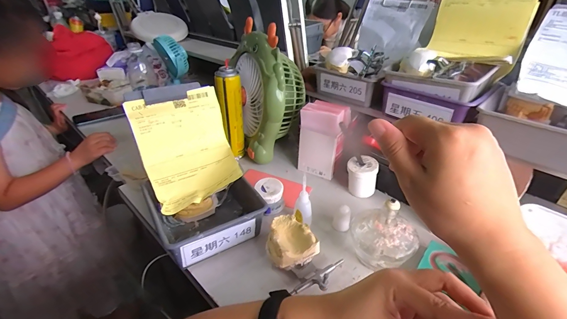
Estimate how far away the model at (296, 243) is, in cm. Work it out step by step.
Endpoints: (275, 217), (304, 263)
Physical size ≈ 8.1 cm
Size in pixels = sqrt((304 - 275)^2 + (263 - 217)^2) = 54 px
Focal length ≈ 280 px
Depth = focal length * physical size / size in pixels = 280 * 8.1 / 54 = 42.0 cm
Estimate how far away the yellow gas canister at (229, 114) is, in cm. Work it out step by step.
Endpoints: (222, 65), (242, 156)
Physical size ≈ 20.1 cm
Size in pixels = sqrt((242 - 222)^2 + (156 - 65)^2) = 93 px
Depth = focal length * physical size / size in pixels = 280 * 20.1 / 93 = 60.5 cm
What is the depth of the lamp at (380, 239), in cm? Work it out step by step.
Endpoints: (368, 209), (396, 267)
Physical size ≈ 9.2 cm
Size in pixels = sqrt((396 - 368)^2 + (267 - 209)^2) = 64 px
Depth = focal length * physical size / size in pixels = 280 * 9.2 / 64 = 40.2 cm
